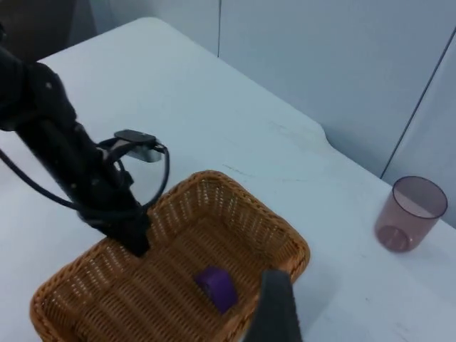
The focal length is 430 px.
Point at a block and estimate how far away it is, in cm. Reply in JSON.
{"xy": [217, 286], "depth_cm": 53.4}
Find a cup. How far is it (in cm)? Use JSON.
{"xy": [411, 214], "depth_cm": 55.6}
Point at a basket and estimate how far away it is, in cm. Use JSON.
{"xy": [285, 246], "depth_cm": 56.8}
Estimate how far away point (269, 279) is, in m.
0.109
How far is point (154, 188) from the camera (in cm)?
67.1
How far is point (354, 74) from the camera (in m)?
0.686
